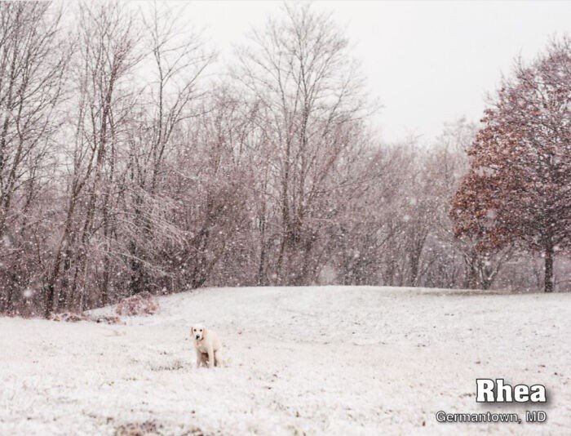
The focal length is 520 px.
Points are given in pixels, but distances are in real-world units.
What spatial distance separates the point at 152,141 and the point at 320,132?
448 inches

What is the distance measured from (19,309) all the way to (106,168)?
8460mm

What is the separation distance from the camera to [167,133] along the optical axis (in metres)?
28.6

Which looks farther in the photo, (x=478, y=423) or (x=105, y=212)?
(x=105, y=212)

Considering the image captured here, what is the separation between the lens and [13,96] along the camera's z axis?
22.1m

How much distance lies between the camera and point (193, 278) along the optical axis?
2845 cm

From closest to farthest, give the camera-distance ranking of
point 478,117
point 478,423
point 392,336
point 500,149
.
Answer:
1. point 478,423
2. point 392,336
3. point 500,149
4. point 478,117

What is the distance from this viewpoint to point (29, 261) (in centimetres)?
2514

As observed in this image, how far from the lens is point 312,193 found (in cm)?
3241

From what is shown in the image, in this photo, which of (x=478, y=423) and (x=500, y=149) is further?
(x=500, y=149)

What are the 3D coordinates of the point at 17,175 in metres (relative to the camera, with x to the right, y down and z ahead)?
(-11.52, -1.84, 22.28)

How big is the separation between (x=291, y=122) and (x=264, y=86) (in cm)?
298

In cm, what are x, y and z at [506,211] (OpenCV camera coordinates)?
(885, -28, 2080)

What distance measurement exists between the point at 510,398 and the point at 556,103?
16578 millimetres

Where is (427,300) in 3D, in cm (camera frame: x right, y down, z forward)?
(558, 323, 2044)

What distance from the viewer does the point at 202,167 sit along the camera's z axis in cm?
2862

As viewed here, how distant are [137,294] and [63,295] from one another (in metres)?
3.43

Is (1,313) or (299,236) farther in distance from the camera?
(299,236)

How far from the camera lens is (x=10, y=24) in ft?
72.6

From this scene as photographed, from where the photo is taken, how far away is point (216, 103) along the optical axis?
29.7m

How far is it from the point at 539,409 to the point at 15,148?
71.6 ft

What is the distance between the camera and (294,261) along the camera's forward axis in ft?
105

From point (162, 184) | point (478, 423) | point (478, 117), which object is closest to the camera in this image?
point (478, 423)
